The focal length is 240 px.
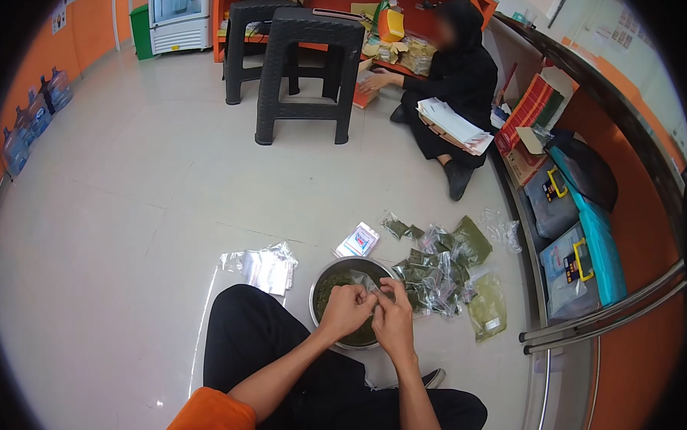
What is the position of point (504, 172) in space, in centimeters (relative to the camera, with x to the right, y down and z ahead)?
(82.9, -22.8, 99.2)

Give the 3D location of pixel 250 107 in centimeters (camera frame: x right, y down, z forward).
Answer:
(-40.2, -47.2, 89.0)

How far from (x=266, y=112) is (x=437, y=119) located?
2.181ft

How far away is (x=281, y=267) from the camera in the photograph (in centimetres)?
58.4

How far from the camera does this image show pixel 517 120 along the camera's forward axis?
984 millimetres

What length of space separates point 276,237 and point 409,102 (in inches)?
31.09

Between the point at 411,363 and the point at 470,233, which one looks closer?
the point at 411,363

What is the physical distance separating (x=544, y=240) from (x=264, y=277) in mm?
1080

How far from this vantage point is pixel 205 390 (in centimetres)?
23.2

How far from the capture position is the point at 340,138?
865 millimetres

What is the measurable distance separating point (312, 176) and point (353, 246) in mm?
279

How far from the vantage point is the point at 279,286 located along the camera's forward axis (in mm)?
563

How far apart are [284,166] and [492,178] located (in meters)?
1.041

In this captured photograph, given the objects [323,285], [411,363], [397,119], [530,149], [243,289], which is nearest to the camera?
[411,363]

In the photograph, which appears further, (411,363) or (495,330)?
(495,330)

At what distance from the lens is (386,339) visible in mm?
350

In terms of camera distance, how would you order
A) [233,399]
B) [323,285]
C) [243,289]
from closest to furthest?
[233,399]
[243,289]
[323,285]

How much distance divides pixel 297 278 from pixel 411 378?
1.227ft

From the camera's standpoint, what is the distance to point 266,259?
586mm

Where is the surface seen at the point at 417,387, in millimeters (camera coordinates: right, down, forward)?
(126, 289, 304)

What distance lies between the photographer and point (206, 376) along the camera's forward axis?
0.302m

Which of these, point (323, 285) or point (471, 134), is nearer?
point (323, 285)

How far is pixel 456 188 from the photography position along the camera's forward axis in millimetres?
815
